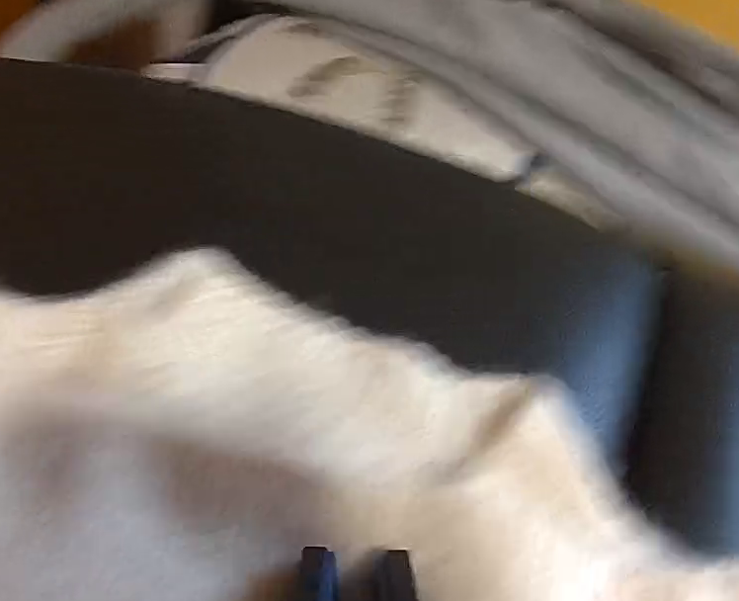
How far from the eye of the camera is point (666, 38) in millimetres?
534

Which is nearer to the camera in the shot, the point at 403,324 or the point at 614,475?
the point at 614,475

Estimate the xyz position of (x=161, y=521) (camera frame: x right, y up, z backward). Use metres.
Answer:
(-0.045, -0.046, -0.118)

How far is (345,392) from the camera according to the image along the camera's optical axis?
152mm

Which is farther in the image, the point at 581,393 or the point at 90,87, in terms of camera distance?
the point at 90,87

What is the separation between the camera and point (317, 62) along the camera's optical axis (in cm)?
55.6

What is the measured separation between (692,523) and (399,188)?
179 millimetres

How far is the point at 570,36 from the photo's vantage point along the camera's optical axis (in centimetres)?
54.3

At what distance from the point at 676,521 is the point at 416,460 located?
0.090 metres

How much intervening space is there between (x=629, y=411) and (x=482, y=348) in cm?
5.5

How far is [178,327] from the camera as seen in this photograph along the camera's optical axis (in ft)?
0.520

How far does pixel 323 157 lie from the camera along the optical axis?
0.276 m

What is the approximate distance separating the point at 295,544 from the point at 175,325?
0.231ft

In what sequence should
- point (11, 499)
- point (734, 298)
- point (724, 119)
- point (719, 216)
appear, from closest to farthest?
point (11, 499)
point (734, 298)
point (719, 216)
point (724, 119)

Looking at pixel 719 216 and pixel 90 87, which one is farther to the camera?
pixel 719 216

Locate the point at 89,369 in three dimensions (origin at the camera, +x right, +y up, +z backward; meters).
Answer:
(-0.073, -0.016, -0.144)

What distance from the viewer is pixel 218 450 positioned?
0.134 metres

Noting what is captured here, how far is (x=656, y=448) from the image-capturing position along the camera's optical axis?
179 millimetres

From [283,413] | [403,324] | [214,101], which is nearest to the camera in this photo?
[283,413]

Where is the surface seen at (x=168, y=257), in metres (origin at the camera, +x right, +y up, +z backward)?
(-0.075, 0.018, -0.218)

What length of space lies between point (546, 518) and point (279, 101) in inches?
18.61

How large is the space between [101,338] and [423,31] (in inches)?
20.05

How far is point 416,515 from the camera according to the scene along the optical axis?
127 mm
